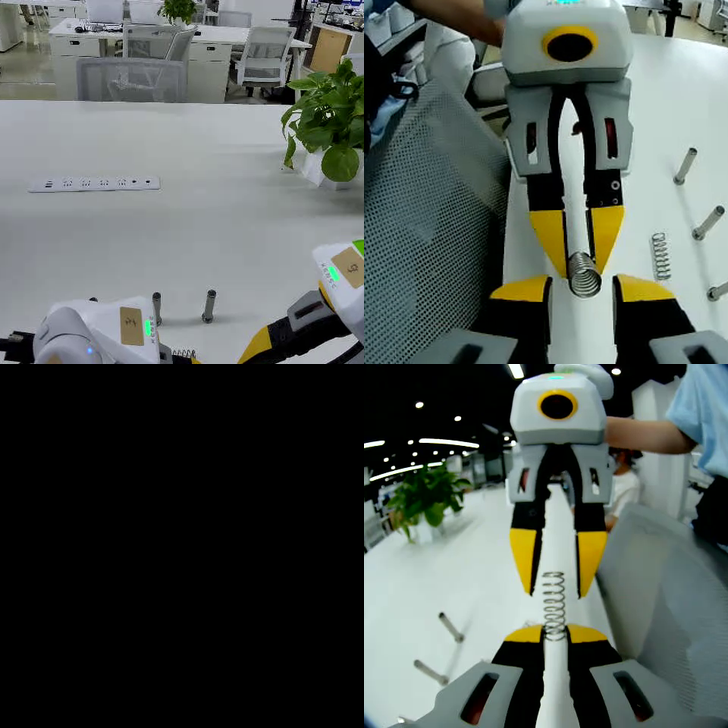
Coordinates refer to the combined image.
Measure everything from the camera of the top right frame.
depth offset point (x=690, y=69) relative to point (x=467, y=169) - 208 millimetres
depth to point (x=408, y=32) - 1315 millimetres
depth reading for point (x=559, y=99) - 159 millimetres
